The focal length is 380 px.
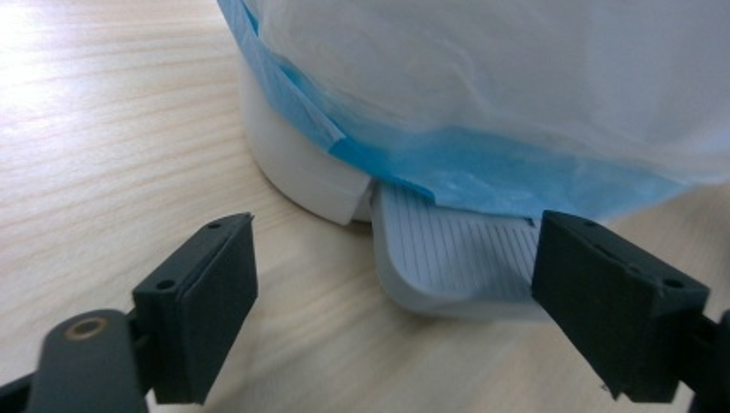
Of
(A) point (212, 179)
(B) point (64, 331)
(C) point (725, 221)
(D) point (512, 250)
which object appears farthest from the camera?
(C) point (725, 221)

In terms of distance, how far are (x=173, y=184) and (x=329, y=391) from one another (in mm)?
84

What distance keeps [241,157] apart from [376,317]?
0.254ft

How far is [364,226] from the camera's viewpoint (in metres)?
0.14

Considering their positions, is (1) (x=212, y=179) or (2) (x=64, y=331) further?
(1) (x=212, y=179)

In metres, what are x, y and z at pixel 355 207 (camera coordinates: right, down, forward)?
(-0.003, 0.000, 0.131)

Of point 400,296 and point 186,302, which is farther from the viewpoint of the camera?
point 400,296

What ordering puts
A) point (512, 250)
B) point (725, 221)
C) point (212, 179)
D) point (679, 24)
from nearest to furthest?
point (679, 24), point (512, 250), point (212, 179), point (725, 221)

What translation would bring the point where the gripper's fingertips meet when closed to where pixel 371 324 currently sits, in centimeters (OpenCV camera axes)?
(-0.8, 3.0, 0.5)

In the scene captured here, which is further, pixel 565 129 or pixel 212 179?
pixel 212 179

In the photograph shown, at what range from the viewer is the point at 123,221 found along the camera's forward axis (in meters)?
0.11

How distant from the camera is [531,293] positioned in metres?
0.10

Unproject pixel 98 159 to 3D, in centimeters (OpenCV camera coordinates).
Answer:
(-8.9, -1.6, 12.4)

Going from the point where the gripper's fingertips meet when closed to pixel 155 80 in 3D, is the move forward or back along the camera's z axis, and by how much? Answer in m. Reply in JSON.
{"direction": "forward", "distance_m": 0.040}

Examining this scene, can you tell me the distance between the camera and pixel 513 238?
0.365ft

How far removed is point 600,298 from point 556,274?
0.01 meters

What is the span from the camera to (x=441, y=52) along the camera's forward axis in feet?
0.25

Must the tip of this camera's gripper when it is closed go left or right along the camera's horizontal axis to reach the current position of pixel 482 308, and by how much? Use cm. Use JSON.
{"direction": "right", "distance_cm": 2.1}

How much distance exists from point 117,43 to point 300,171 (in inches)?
4.30

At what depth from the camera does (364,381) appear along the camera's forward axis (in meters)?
0.11

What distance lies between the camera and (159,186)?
4.90 inches

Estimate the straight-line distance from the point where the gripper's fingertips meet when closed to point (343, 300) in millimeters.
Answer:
29

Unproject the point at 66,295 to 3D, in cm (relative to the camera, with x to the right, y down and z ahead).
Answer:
(-7.9, 2.3, 9.8)

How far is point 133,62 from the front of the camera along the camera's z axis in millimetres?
155

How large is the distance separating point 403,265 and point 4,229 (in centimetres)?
11.0

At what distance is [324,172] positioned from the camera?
107 mm
